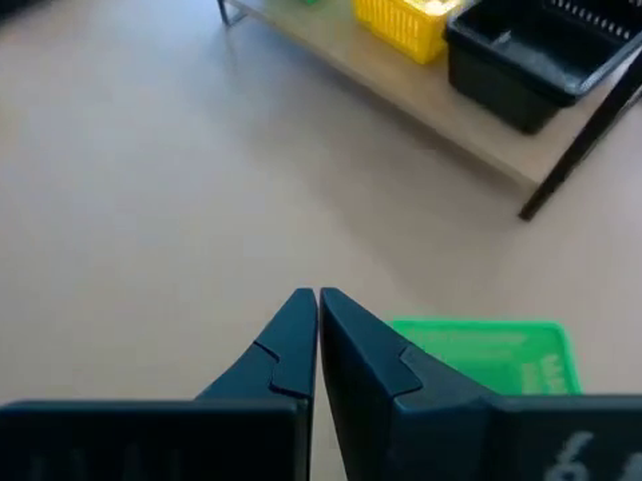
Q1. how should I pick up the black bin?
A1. Open the jaws, pinch it by the rim and lift it slowly while keeping it level.

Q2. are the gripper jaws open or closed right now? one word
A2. Closed

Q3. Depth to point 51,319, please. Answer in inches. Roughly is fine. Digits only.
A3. 14

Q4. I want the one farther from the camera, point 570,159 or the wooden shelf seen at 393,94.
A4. wooden shelf seen at 393,94

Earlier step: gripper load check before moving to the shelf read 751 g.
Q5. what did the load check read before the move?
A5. The load check read 751 g.

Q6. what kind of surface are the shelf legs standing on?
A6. They're standing on a smooth, pale floor.

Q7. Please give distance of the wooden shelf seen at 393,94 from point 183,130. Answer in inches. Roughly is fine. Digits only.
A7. 9

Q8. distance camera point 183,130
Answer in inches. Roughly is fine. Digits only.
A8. 18

